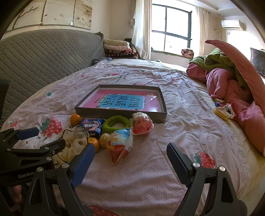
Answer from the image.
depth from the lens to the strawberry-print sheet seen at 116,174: 170mm
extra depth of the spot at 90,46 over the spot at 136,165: 976mm
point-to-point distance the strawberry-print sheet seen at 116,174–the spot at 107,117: 181mm
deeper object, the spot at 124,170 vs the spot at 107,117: the spot at 107,117
